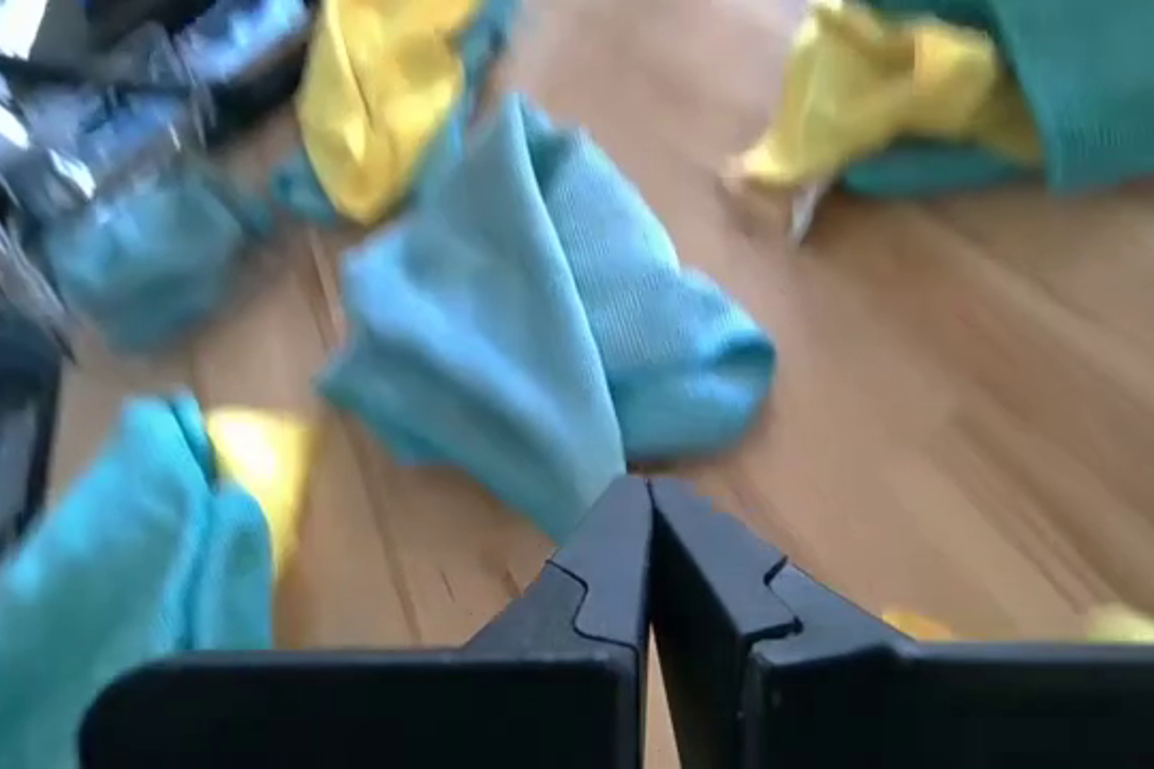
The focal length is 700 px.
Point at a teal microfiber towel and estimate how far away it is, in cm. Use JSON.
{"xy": [554, 359], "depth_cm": 26.0}
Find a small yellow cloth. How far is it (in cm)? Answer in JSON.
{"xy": [890, 77], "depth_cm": 26.6}
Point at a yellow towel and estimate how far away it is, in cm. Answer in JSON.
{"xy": [263, 441], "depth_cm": 35.1}
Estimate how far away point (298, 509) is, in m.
0.338
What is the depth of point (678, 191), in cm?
35.2
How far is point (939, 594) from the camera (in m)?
0.208
